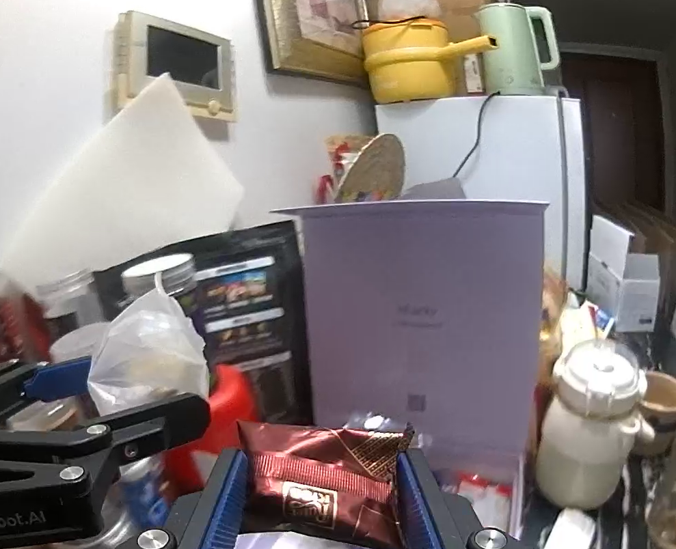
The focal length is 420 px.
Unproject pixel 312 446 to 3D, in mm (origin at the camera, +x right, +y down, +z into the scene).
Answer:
(-7, 48, 112)

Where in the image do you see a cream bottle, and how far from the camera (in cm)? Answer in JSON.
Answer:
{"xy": [598, 421], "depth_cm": 29.1}

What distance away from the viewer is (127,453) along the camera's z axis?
0.112 m

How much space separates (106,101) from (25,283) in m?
0.261

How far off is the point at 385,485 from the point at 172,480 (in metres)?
0.301

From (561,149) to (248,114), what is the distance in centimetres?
68.8

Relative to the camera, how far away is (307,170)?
90.1cm

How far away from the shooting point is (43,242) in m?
0.377

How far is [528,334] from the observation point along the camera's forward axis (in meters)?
0.333

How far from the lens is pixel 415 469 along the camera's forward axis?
9.5 cm

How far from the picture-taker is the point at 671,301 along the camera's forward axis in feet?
2.285

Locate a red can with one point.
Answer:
[229, 421]

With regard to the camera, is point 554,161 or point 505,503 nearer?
point 505,503

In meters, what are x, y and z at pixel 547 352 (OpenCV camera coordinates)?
(0.191, 0.064, 0.345)

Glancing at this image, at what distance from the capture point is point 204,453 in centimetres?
31.6

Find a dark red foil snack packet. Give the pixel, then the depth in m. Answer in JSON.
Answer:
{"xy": [325, 483], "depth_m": 0.105}

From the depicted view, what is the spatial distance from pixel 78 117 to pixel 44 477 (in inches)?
19.36

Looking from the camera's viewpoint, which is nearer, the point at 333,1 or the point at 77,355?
the point at 77,355

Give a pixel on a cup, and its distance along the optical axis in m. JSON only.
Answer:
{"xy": [666, 401], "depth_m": 0.377}

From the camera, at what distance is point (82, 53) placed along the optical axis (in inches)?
16.44

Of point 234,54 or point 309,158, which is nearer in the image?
point 234,54
